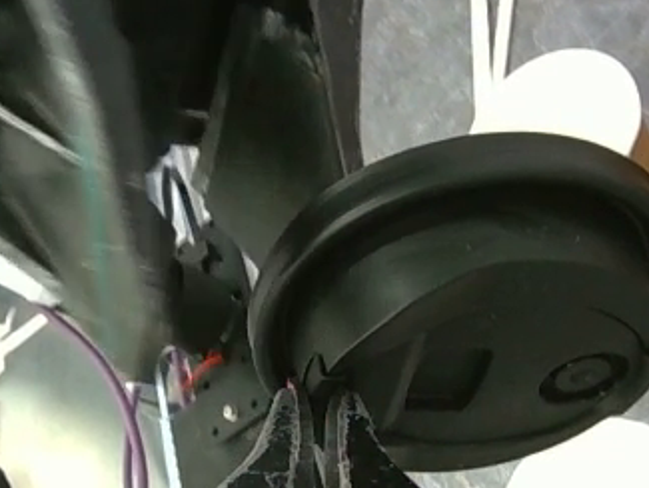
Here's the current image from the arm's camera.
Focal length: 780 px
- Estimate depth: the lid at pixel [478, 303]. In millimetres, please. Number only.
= 132
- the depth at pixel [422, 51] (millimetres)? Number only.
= 596
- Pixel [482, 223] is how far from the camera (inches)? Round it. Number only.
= 5
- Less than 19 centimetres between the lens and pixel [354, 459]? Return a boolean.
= true
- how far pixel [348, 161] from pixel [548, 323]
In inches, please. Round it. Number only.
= 2
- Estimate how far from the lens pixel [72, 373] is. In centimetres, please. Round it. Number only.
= 73
